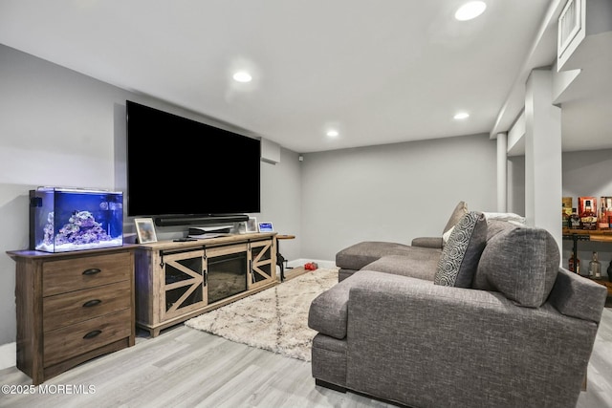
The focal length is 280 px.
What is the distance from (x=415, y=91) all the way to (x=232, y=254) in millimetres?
2546

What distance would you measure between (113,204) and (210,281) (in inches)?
46.0

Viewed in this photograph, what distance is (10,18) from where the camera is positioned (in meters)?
1.62

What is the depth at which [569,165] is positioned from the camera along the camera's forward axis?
3908 mm

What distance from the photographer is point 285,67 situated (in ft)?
7.22

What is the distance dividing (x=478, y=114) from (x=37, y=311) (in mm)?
4367

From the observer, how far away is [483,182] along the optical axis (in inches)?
161

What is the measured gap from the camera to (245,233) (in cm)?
370

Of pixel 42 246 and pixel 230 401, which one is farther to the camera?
pixel 42 246

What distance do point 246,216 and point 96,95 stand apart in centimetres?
208

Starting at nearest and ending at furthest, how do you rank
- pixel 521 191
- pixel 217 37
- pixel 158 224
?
1. pixel 217 37
2. pixel 158 224
3. pixel 521 191

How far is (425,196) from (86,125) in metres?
4.35

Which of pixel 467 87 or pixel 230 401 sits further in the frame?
pixel 467 87

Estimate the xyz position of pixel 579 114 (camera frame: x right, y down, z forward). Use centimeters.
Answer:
(231, -76, 233)

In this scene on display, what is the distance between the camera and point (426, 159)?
175 inches

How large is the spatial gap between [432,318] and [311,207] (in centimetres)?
419

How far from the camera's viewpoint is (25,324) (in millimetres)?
1742

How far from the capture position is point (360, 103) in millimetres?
2965

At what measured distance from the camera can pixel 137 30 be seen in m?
1.73

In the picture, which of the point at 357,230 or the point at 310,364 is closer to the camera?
the point at 310,364

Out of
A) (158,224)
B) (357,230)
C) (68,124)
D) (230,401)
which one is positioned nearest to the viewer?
(230,401)

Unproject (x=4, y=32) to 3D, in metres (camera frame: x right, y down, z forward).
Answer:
(-1.91, -1.09, 1.74)

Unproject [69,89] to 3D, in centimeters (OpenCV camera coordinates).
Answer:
(-191, -93, 222)
